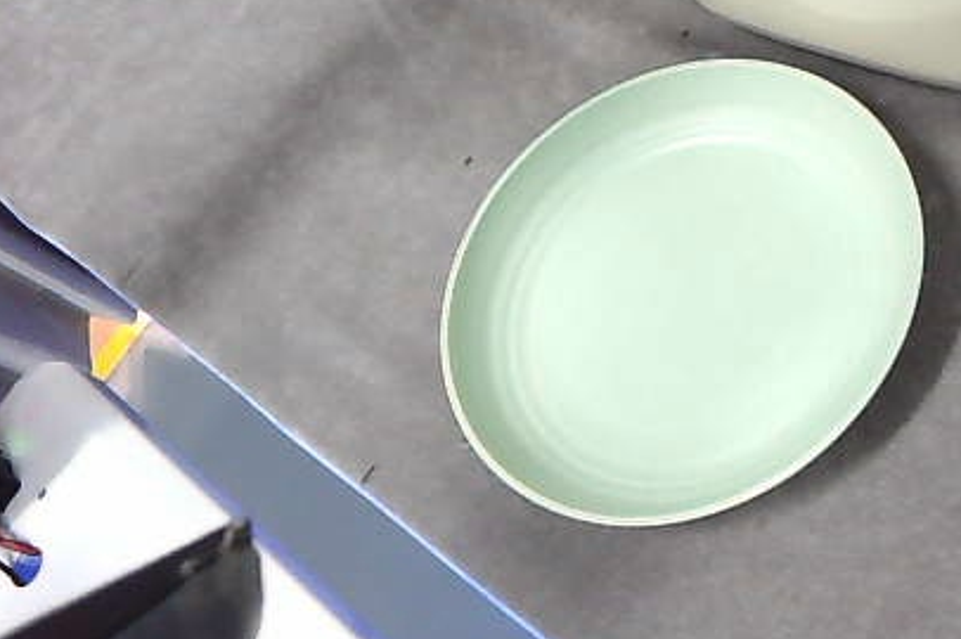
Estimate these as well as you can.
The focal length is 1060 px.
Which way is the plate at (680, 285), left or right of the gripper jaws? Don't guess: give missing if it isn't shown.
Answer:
Right
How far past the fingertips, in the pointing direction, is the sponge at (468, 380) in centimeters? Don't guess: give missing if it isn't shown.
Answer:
missing
